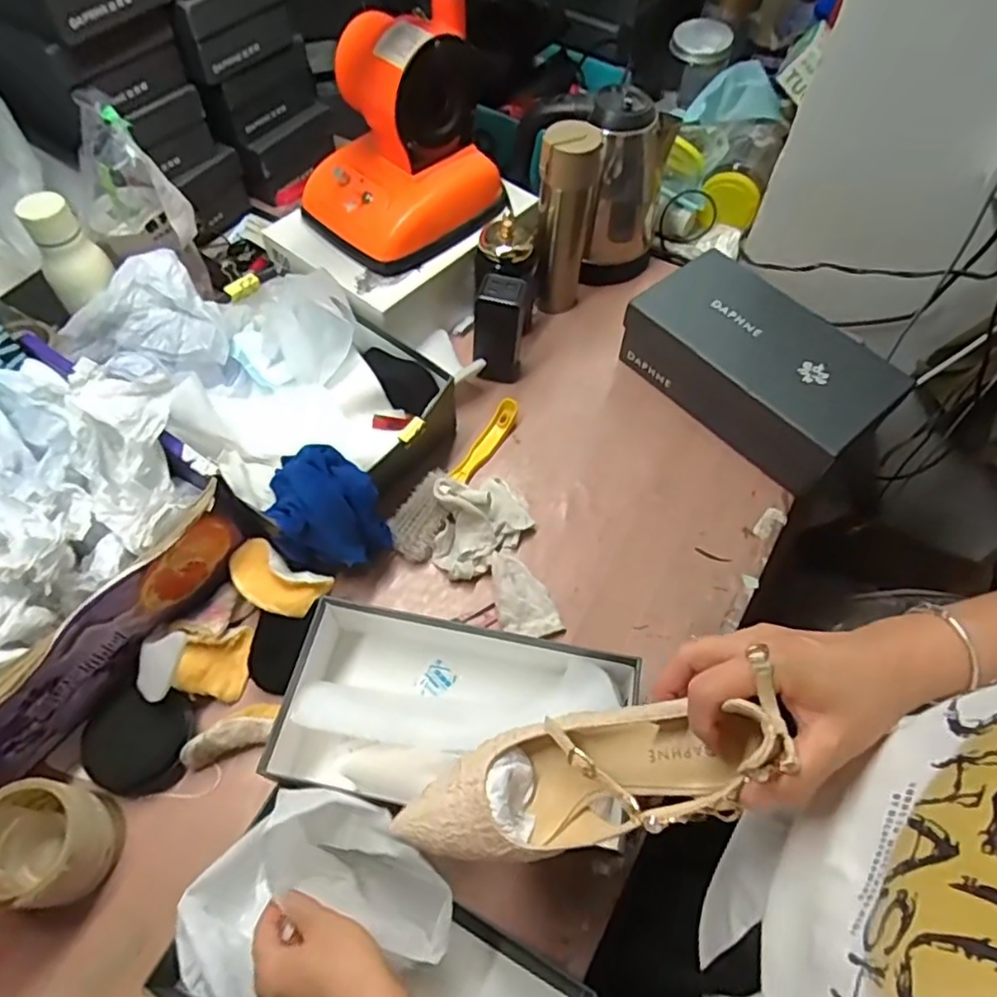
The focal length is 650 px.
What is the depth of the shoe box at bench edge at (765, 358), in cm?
79.9
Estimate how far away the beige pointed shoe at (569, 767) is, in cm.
38.5
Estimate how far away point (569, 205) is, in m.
0.796
